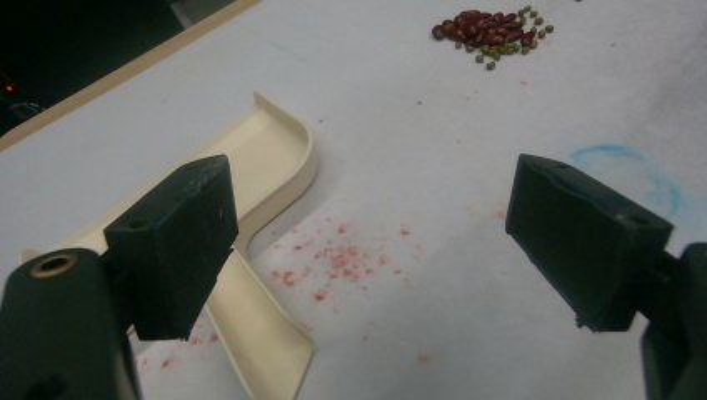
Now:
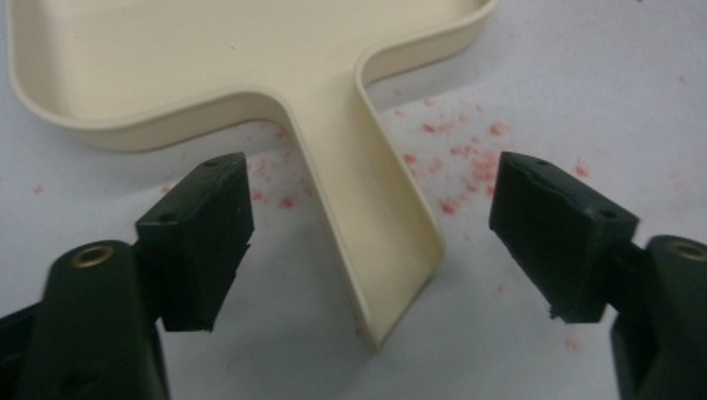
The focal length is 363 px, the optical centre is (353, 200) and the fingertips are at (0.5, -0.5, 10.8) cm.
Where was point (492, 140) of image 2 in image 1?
[341, 237]
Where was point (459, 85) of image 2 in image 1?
[313, 210]
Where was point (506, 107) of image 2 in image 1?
[346, 211]
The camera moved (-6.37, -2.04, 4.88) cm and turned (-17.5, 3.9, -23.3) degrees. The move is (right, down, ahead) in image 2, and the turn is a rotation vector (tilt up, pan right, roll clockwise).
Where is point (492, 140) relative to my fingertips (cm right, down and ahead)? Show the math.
Same point in image 1: (341, 237)
Lens distortion: small
With the camera's turn undone = (341, 237) rotated by (17.5, -3.9, 23.3) degrees = (325, 115)
Parallax in x = 325 - 492 = -167 px
Pixels from centre = 325 - 353 = -28 px
Depth = (focal length * move right - pixels from centre * move ahead) / parallax = (363 * (-6.37) - (-28) * 4.88) / (-167) = (-2312.31 - (-136.64)) / (-167) = -2175.67 / (-167) = 13.0 cm
Right of the camera = (x - centre x) * depth / focal length = (492 - 353) * 13.0 / 363 = 5.0 cm
Down from the camera = (y - centre y) * depth / focal length = (140 - 200) * 13.0 / 363 = -2.1 cm
Offset = (right, down, depth) - fingertips = (5.0, -2.1, 13.0) - (0.5, -0.5, 10.8) = (4.5, -1.6, 2.2) cm
Would closing now pinch that exact spot? no
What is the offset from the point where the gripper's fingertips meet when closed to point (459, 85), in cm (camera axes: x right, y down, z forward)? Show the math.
Same point in image 1: (313, 210)
Lens distortion: small
With the camera's turn undone = (313, 210) rotated by (17.5, -3.9, 23.3) degrees = (308, 76)
Parallax in x = 308 - 459 = -151 px
Pixels from centre = 308 - 353 = -45 px
Depth = (focal length * move right - pixels from centre * move ahead) / parallax = (363 * (-6.37) - (-45) * 4.88) / (-151) = (-2312.31 - (-219.6)) / (-151) = -2092.71 / (-151) = 13.9 cm
Right of the camera = (x - centre x) * depth / focal length = (459 - 353) * 13.9 / 363 = 4.1 cm
Down from the camera = (y - centre y) * depth / focal length = (85 - 200) * 13.9 / 363 = -4.4 cm
Offset = (right, down, depth) - fingertips = (4.1, -4.4, 13.9) - (0.5, -0.5, 10.8) = (3.6, -3.9, 3.1) cm
Would closing now pinch that exact spot? no
